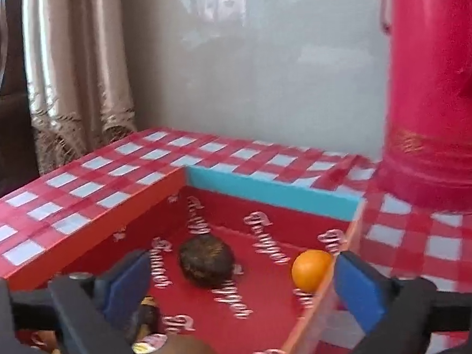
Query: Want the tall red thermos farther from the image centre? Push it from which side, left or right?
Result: left
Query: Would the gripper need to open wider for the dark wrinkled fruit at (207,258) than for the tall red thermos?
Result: no
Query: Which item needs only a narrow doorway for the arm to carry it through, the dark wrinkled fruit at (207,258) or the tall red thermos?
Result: the dark wrinkled fruit
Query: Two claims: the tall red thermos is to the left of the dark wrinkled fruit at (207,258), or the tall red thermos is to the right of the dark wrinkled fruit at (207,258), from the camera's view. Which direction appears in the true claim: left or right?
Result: right
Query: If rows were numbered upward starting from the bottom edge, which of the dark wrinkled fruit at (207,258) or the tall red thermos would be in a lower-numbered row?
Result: the dark wrinkled fruit
